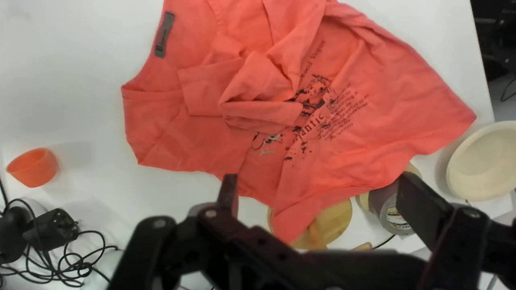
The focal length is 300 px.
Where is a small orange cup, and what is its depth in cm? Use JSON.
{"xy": [33, 167], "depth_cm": 44.8}
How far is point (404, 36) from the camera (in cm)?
44.4
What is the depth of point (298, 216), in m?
0.523
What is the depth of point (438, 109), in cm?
48.9
